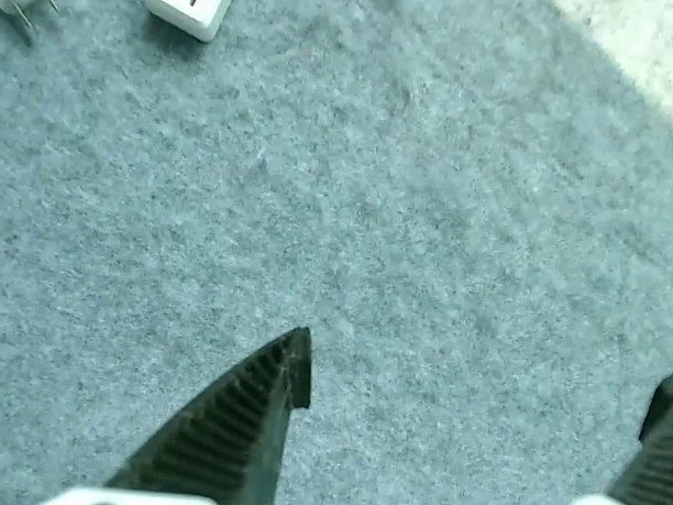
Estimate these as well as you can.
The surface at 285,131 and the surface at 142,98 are 0.060 m apart.
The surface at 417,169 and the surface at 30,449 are 0.200 m apart.
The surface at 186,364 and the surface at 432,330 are 0.110 m apart.
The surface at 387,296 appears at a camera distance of 0.225 m.
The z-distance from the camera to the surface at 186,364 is 0.214 m.
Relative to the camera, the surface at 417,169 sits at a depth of 0.227 m.
